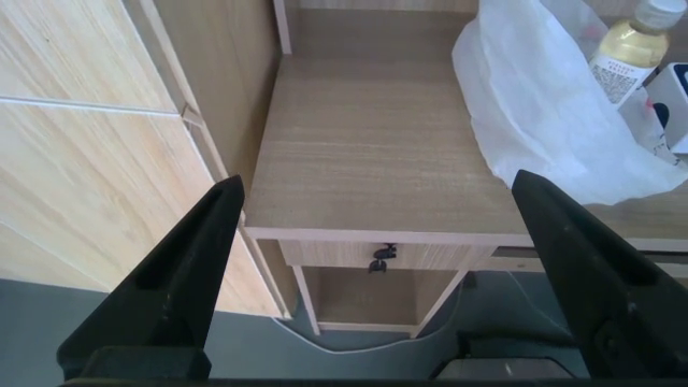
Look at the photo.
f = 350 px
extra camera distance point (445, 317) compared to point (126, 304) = 38.7 inches
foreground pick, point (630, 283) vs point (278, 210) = Point (630, 283)
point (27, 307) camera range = 44.3 inches
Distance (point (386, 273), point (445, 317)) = 9.8 inches
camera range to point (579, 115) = 14.9 inches
